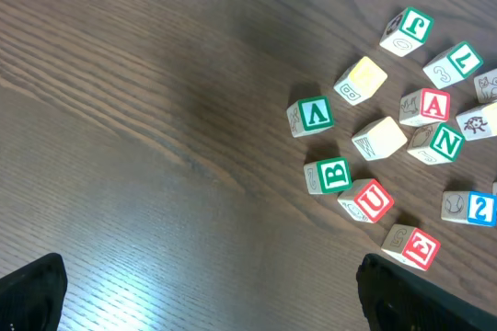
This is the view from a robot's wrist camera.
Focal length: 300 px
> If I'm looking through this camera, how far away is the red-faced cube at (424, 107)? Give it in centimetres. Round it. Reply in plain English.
Looking through the camera, the red-faced cube at (424, 107) is about 29 cm away.
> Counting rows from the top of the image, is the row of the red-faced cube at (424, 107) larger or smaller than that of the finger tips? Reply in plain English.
The row number is smaller for the red-faced cube at (424, 107).
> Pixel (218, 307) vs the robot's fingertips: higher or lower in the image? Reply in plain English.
In the image, pixel (218, 307) appears lower than the robot's fingertips.
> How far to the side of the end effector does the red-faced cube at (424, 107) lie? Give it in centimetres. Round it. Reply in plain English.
The lateral shift required before the jaws line up with the red-faced cube at (424, 107) is 21 cm to the right.
